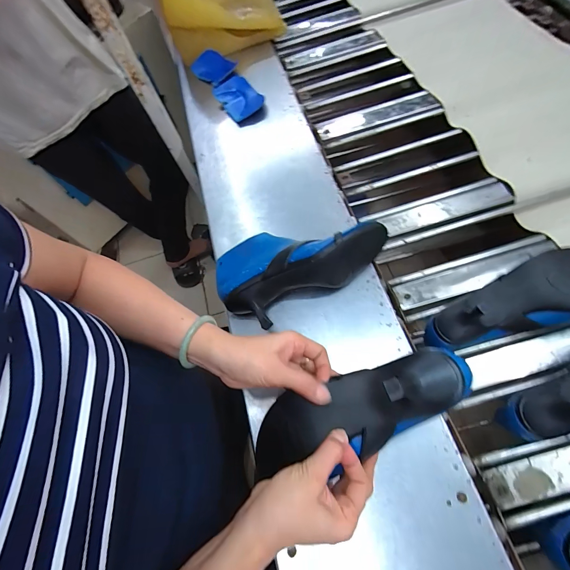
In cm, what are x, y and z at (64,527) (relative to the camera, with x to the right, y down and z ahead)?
(-13.2, 14.5, 18.0)

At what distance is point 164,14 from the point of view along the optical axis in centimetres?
66.7

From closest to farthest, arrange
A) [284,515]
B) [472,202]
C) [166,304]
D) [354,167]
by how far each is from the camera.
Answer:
[284,515] → [166,304] → [472,202] → [354,167]

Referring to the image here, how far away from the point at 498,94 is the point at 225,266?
0.689 m

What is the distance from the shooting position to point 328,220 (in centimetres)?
52.7

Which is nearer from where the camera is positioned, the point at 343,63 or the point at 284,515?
the point at 284,515

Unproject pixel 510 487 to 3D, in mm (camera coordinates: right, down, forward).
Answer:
(276, 248, 369)

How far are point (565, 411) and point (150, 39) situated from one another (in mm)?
1479

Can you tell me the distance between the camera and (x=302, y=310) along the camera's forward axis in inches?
17.98

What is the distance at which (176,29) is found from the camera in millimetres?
692

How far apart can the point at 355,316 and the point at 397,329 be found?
0.059 metres

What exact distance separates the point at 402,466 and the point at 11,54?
0.972 meters

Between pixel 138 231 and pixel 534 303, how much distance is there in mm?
1313

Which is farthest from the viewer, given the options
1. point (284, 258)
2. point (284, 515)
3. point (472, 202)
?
point (472, 202)

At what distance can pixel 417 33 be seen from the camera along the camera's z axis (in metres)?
0.792

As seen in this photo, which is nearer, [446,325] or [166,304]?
[166,304]

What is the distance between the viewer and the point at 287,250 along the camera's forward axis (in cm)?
40.3

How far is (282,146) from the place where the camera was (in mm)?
603

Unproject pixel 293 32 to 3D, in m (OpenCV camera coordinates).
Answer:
(0.024, -0.688, 0.819)

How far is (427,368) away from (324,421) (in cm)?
11.4

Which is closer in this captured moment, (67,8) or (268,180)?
(268,180)

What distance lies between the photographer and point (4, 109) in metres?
0.633

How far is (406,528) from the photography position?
0.338m
